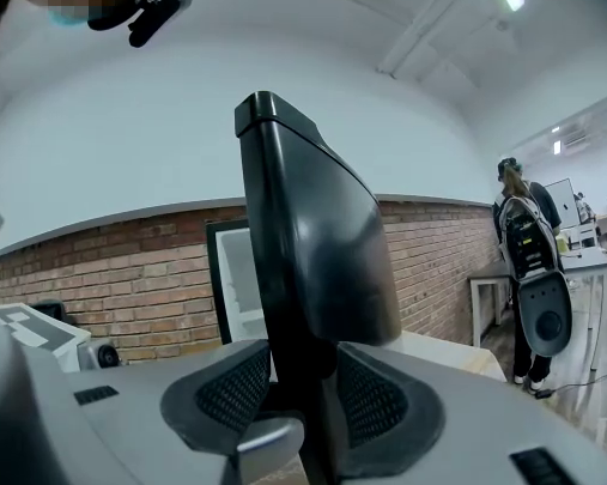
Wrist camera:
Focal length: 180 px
Operator: Is the separation between the surface at (x=193, y=161) and the camera under 400 mm? Write 1 for yes and 0 for no.
Robot: 0
Operator: How much is the distance from the surface at (x=284, y=293) to the surface at (x=442, y=335)? Measure in mm. Reply in plain English.
Robot: Around 1569 mm, point to point.
Operator: i need the depth for the surface at (x=284, y=293)
Measure in mm. Reply in plain English.
Robot: Roughly 100 mm from the viewpoint.
